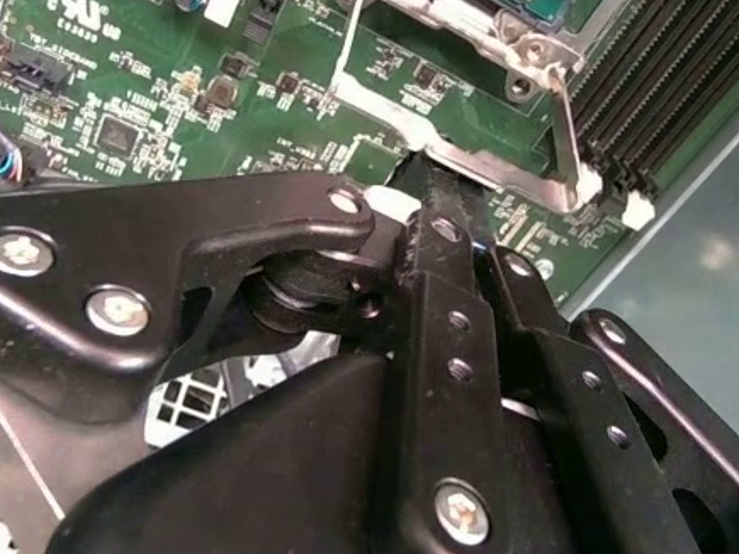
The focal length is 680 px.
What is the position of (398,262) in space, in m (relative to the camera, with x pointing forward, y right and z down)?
(0.118, 0.005, -0.003)

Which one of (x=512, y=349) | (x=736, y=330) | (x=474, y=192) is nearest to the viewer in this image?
(x=512, y=349)

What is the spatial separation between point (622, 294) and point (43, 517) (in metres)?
0.196

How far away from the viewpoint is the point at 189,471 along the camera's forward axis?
6.2 centimetres

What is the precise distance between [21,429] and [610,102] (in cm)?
18.0

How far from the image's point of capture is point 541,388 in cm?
9.5

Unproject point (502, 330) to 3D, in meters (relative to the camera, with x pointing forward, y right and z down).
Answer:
(0.110, 0.022, 0.009)

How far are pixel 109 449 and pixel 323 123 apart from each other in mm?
151

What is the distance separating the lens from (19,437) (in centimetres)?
6.5

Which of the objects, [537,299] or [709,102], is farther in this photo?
[709,102]

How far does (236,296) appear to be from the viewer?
109 millimetres

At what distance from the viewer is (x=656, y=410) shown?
0.346 feet

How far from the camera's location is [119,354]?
0.220ft

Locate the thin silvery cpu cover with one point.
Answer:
(505,162)

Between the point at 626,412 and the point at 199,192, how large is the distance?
6.7 cm

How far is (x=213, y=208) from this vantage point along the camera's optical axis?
9.5 centimetres

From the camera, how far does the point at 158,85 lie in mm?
198

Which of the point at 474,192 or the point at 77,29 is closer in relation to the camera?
the point at 474,192
